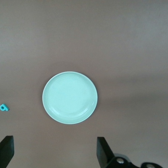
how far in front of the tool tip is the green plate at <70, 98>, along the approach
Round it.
37 cm

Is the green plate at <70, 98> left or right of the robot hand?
right

